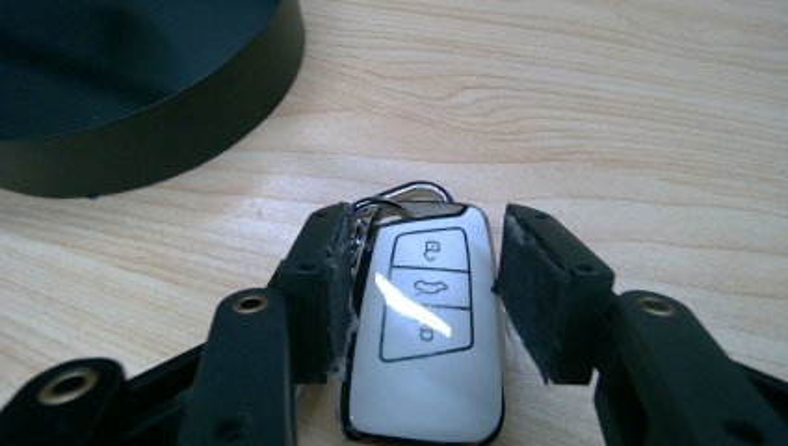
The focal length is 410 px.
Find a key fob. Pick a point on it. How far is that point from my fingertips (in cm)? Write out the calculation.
Where the fingertips would meet: pixel (425, 246), depth ≈ 11.2 cm
Key fob: pixel (422, 387), depth ≈ 9.1 cm
Ahead = object depth - fingertip depth = 9.1 - 11.2 = -2.1 cm
Right of the fingertips ≈ -0.2 cm
Down from the fingertips ≈ 3.1 cm
Total distance = sqrt(ahead^2 + right^2 + down^2) = sqrt((-2.1)^2 + (-0.2)^2 + 3.1^2) = 3.7 cm
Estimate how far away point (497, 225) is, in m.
0.132
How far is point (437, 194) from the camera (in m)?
0.138
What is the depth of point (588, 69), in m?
0.170
